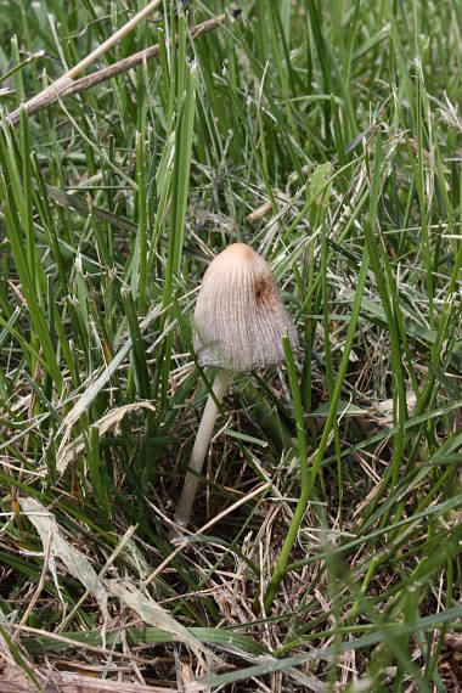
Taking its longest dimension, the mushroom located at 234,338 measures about 7.4 centimetres.
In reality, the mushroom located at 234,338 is 2.7 centimetres wide.
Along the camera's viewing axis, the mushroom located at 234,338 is 35.0 centimetres out.
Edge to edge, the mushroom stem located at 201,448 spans 0.4 centimetres.
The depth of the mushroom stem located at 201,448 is 37.5 centimetres.
